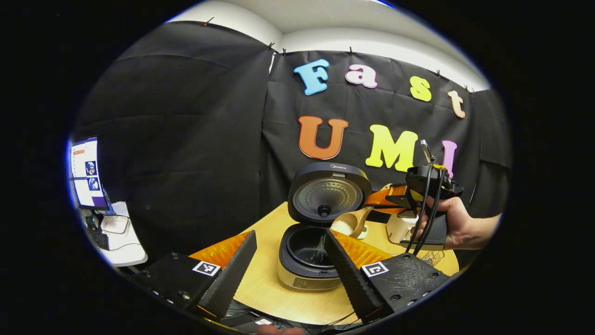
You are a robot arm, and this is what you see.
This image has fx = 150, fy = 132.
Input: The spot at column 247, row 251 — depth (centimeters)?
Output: It's roughly 10.7cm from the lens.
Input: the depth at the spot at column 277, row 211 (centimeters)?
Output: Looks like 77.6cm.
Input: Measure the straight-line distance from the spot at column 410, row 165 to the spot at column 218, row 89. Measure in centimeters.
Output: They're about 126.0cm apart.
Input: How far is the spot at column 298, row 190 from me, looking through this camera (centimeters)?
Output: Roughly 37.2cm from the viewpoint.
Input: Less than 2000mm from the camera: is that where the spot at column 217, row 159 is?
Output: yes
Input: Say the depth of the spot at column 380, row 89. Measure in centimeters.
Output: Its depth is about 73.8cm.
